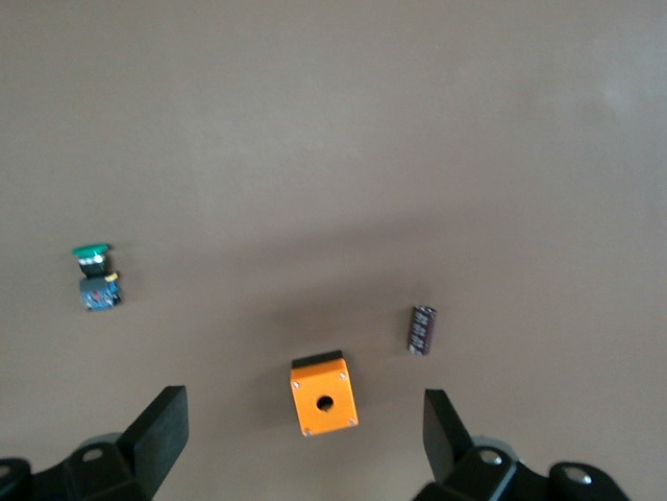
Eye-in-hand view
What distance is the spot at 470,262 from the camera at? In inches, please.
22.0 in.
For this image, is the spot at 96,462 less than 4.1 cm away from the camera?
No.
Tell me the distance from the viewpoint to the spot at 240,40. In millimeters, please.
479 mm.
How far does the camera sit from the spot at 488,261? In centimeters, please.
56.1 cm.
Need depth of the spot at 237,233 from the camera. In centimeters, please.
52.0 cm.
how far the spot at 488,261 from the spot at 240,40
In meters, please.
0.429 m.
